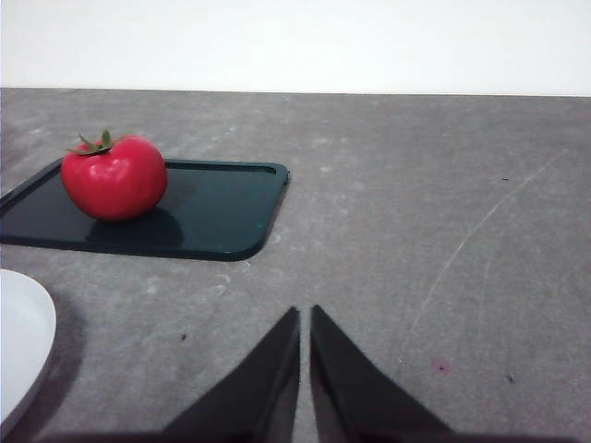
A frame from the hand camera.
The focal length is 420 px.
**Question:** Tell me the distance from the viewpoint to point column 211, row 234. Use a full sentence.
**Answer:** Point column 211, row 234 has a depth from the camera of 35.7 cm.

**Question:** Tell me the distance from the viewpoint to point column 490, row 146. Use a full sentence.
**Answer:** Point column 490, row 146 has a depth from the camera of 50.1 cm.

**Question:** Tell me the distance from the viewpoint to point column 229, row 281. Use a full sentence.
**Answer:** Point column 229, row 281 has a depth from the camera of 31.3 cm.

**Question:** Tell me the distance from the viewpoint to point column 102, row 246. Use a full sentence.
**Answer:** Point column 102, row 246 has a depth from the camera of 34.5 cm.

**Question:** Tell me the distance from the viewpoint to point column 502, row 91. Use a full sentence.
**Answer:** Point column 502, row 91 has a depth from the camera of 65.9 cm.

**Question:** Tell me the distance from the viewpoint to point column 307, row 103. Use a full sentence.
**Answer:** Point column 307, row 103 has a depth from the camera of 65.7 cm.

